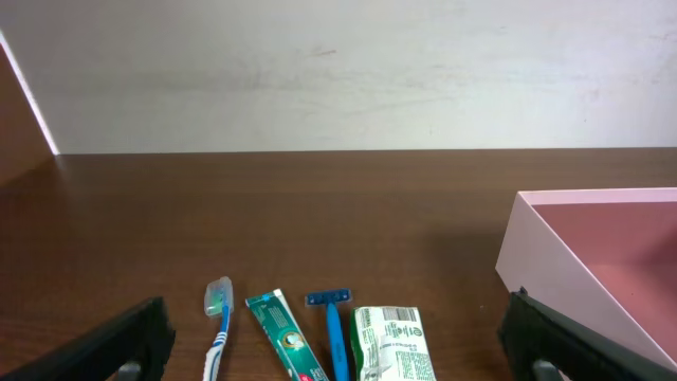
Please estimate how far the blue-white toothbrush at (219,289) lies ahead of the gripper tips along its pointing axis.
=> 17.2 cm
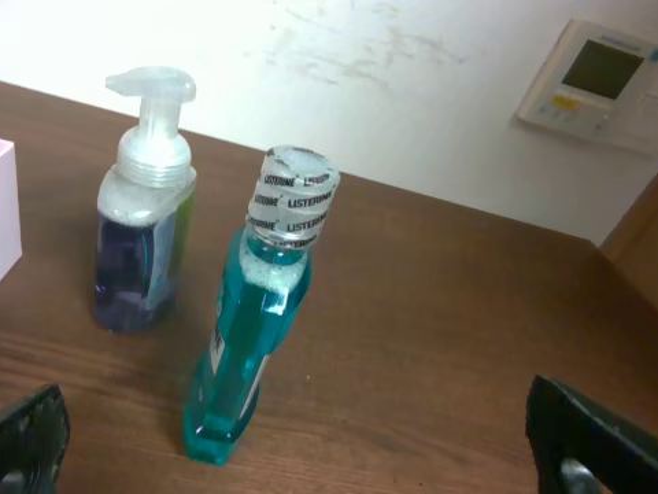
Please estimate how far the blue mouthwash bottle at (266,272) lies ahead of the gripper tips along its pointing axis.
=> 9.2 cm
